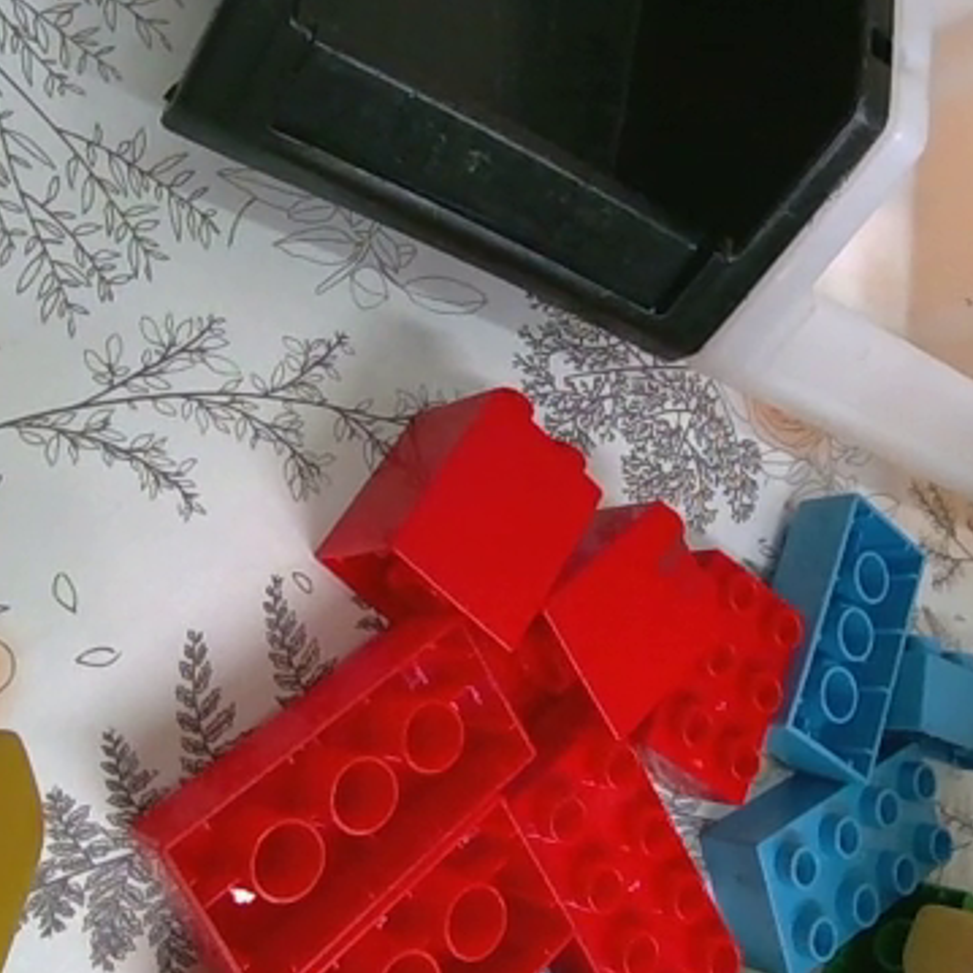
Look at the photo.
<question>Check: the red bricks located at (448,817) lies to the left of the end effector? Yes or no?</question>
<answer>Yes</answer>
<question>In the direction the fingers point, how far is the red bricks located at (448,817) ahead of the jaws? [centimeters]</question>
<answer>Roughly 6.5 centimetres</answer>
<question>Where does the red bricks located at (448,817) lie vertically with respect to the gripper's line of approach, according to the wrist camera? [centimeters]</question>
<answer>Down: 7.9 centimetres</answer>
